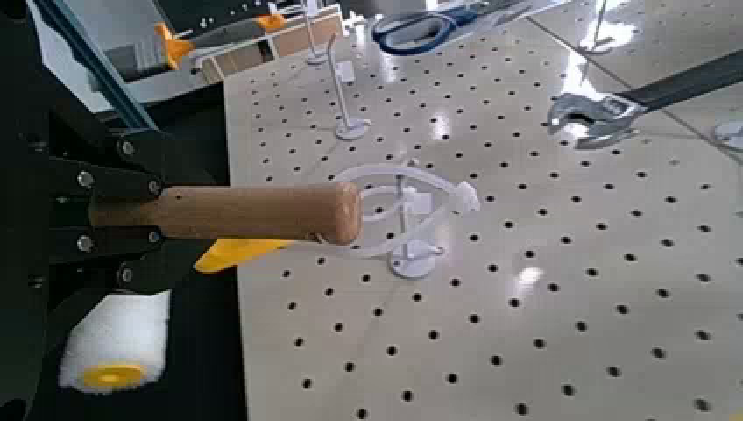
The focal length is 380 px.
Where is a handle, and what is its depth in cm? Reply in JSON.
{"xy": [305, 213], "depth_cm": 10.4}
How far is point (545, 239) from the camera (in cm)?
27.6
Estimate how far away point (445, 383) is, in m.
0.227
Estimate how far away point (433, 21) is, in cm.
33.0
